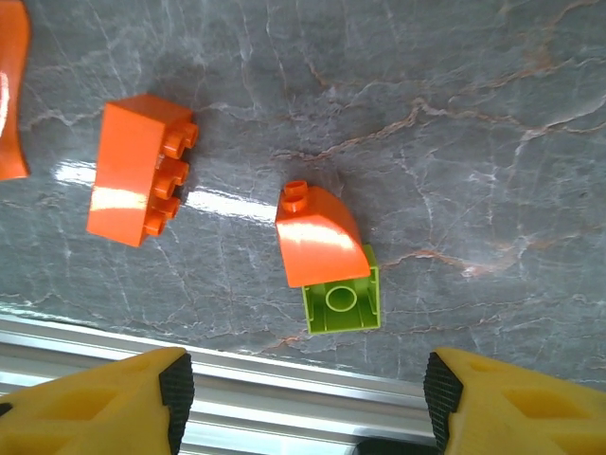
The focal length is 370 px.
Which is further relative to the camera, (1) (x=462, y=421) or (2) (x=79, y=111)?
(2) (x=79, y=111)

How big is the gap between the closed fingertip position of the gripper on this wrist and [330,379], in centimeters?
12.4

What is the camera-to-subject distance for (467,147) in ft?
0.497

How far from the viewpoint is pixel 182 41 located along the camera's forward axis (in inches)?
5.29

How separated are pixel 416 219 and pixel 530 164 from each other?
0.171ft

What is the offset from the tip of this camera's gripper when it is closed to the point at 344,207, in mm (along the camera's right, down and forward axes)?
(16, -43, 65)

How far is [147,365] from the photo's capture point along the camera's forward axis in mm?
78

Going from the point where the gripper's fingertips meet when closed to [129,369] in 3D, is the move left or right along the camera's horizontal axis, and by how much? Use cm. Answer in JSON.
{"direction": "left", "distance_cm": 3.7}

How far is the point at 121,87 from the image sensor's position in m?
0.141

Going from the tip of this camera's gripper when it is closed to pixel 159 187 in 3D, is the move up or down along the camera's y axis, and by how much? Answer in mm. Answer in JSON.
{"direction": "up", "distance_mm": 48}

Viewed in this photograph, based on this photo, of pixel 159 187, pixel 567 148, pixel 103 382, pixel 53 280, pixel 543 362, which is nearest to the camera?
pixel 103 382

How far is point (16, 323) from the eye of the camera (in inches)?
7.55

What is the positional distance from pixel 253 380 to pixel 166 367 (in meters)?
0.144

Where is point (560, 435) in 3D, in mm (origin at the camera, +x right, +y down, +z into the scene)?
(39, 32, 56)

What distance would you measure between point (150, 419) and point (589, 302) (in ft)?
0.678

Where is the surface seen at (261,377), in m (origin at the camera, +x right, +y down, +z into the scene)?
(-0.025, 0.086, 0.207)

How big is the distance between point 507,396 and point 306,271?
0.082 m

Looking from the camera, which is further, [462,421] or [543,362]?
[543,362]

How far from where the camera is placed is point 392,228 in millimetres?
167

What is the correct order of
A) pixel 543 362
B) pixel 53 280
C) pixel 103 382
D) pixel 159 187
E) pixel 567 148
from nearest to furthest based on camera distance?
1. pixel 103 382
2. pixel 159 187
3. pixel 567 148
4. pixel 53 280
5. pixel 543 362

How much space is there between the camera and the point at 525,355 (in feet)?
0.653

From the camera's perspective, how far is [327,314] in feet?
0.536

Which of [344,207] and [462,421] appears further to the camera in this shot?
[344,207]

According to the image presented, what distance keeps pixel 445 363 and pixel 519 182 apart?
10.9cm

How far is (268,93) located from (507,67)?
0.091 m

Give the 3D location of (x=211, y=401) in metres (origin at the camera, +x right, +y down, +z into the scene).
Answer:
(-0.056, 0.103, 0.215)

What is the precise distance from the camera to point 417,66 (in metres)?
0.138
